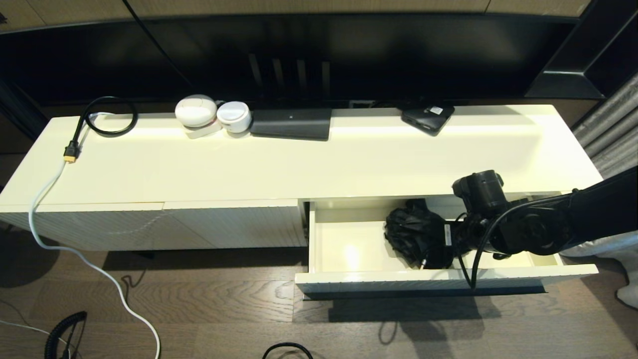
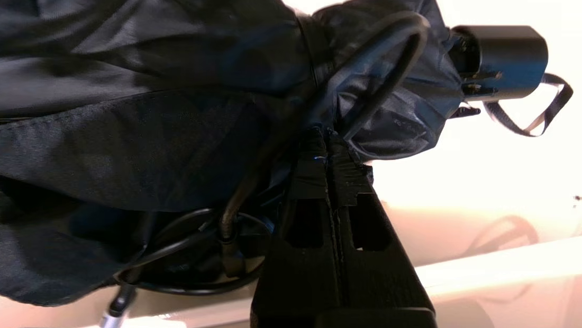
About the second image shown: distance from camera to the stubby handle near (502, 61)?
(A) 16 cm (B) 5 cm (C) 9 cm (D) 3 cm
(A)
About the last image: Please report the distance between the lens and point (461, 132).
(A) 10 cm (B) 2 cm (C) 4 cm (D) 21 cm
(D)
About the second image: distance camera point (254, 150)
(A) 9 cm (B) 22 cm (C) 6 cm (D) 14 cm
(D)
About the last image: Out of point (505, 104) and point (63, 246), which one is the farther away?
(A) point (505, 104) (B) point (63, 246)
(A)
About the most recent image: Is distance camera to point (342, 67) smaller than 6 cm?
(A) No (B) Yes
(A)
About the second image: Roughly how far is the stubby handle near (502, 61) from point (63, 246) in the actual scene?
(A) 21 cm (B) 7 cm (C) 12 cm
(A)
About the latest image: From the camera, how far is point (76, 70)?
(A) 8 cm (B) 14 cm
(B)
